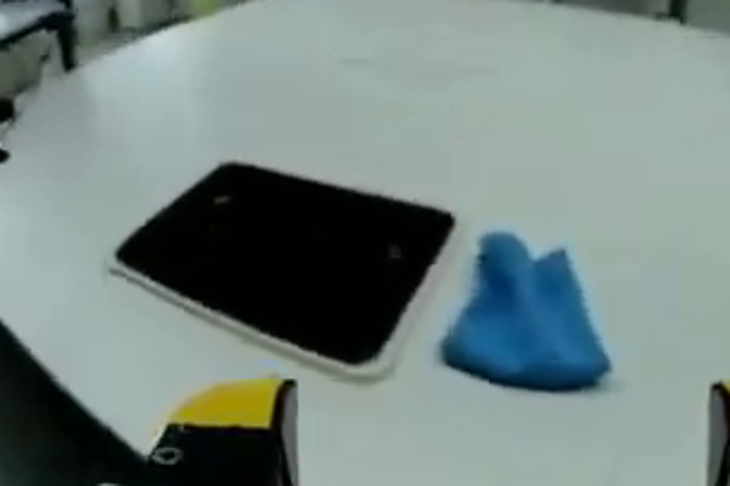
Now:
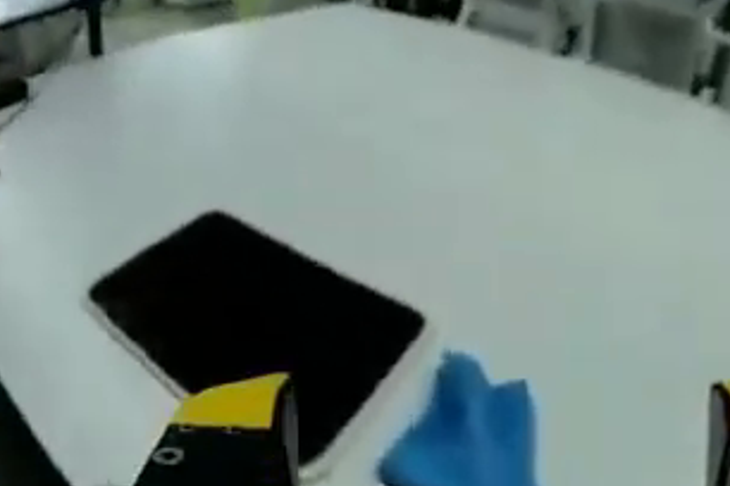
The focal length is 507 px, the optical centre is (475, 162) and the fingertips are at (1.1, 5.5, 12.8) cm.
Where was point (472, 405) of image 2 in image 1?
[519, 277]
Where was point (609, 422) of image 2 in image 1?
[650, 283]
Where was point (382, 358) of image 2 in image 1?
[418, 263]
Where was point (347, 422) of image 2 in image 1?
[397, 322]
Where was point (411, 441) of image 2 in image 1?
[469, 318]
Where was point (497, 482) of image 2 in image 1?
[558, 344]
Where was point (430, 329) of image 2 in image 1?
[461, 225]
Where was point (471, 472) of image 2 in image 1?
[531, 339]
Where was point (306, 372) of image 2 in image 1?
[347, 284]
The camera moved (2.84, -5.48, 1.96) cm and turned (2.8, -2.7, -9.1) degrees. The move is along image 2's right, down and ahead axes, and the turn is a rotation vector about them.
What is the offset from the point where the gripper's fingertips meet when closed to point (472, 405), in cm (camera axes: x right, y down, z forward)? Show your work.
In image 1: (519, 277)
Lens distortion: too large to triangulate
Estimated depth ≈ 26.3 cm
Right of the camera ≈ -0.2 cm
Down from the camera ≈ 13.7 cm
Offset = (right, down, depth) - fingertips = (-0.2, 13.7, 26.3) - (1.1, 5.5, 12.8) = (-1.3, 8.2, 13.5) cm
Between the fingers? no
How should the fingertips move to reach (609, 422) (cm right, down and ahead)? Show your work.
In image 1: (650, 283)
Lens distortion: too large to triangulate
Estimated depth ≈ 29.3 cm
Right of the camera ≈ 8.8 cm
Down from the camera ≈ 17.1 cm
Offset = (right, down, depth) - fingertips = (8.8, 17.1, 29.3) - (1.1, 5.5, 12.8) = (7.7, 11.6, 16.5) cm
Between the fingers? no
